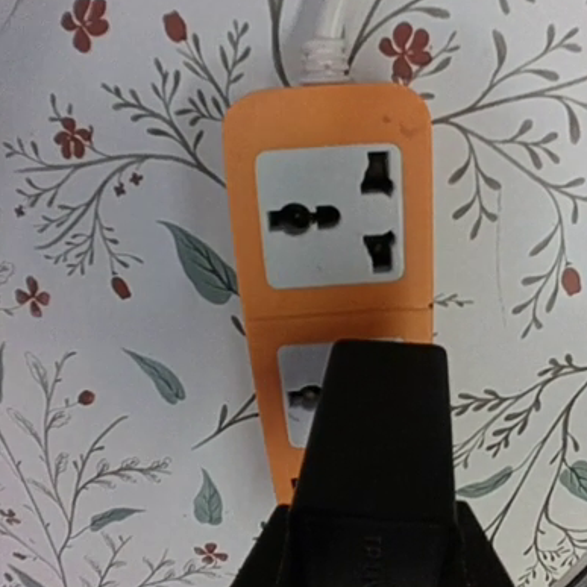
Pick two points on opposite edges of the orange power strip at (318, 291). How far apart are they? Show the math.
Physical span ≈ 4.8 cm
Edges: (243, 300), (433, 279)
Span in pixels = √((433 - 243)² + (300 - 279)²) = 191 px
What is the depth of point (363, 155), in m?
0.117
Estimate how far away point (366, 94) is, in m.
0.113
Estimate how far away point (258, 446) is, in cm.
17.8
